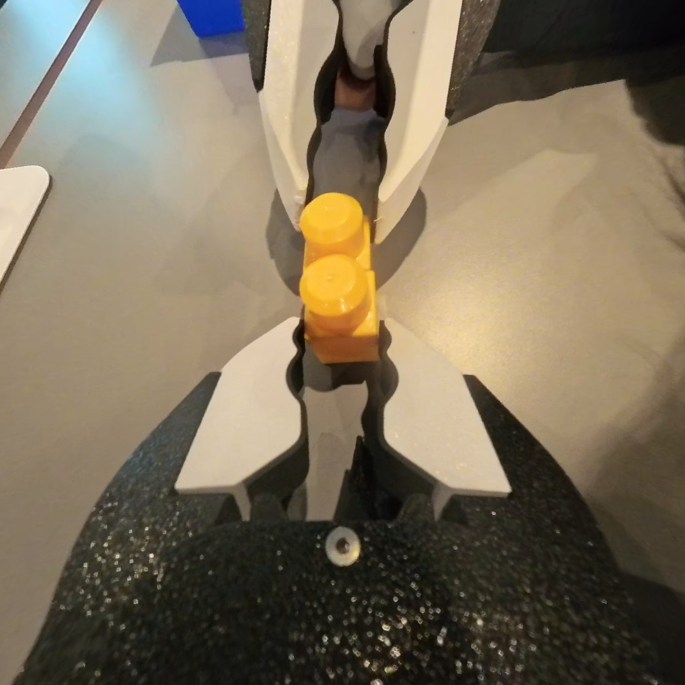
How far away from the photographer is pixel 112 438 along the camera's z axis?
161mm

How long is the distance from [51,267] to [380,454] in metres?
0.28

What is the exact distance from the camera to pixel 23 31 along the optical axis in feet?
1.20

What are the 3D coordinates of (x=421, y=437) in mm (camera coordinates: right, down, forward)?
(20, 24, 74)

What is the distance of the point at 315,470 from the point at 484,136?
236 mm

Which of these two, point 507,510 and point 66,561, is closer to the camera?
point 507,510

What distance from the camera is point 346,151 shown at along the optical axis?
0.21 metres

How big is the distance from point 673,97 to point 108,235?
0.39 m

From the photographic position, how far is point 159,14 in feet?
1.08

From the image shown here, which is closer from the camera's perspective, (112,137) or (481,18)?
(481,18)

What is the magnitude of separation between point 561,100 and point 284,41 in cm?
19.7

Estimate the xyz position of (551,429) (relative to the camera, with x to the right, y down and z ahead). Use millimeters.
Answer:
(94, 40, 134)

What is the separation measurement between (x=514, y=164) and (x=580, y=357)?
5.09 inches

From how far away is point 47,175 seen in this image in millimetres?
247

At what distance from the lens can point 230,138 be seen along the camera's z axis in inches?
9.33

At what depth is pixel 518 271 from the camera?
0.535 feet

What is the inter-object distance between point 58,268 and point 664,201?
39.0 centimetres

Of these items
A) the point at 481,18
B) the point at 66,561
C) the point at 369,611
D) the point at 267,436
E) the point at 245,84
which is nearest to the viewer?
the point at 369,611

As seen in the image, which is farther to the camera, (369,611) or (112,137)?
(112,137)

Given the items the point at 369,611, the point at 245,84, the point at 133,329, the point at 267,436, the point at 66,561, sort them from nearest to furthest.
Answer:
the point at 369,611 < the point at 267,436 < the point at 66,561 < the point at 133,329 < the point at 245,84

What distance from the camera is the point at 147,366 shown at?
174 millimetres

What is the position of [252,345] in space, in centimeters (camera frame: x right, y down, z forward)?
(-3.3, 0.1, 10.7)

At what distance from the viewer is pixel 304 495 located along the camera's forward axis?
0.14m
